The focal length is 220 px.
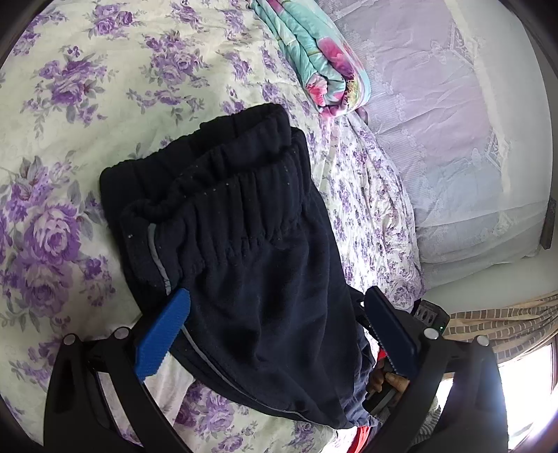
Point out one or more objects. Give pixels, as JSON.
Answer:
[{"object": "purple-flowered bedsheet", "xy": [87, 87]}]

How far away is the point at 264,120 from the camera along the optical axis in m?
0.102

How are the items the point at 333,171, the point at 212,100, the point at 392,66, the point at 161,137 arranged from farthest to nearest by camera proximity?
the point at 392,66
the point at 333,171
the point at 212,100
the point at 161,137

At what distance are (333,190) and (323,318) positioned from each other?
27.6 cm

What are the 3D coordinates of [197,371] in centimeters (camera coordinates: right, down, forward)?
(-4.7, 8.5, 10.1)

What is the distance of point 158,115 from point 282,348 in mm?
190

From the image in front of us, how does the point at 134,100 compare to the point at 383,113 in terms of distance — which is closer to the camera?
the point at 134,100

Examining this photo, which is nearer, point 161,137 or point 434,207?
point 161,137

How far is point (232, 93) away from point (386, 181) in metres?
0.685

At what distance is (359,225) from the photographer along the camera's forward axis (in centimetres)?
51.0

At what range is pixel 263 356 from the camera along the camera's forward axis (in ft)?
0.437

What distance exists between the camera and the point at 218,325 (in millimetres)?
111

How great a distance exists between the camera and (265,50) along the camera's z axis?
0.251 metres

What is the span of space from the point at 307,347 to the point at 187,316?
0.395 feet

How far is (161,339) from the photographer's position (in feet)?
0.223

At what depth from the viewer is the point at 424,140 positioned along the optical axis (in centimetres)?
62.7

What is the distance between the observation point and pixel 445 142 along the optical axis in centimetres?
58.6

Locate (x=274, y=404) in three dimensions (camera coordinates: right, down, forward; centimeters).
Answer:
(-0.1, 14.4, 13.1)
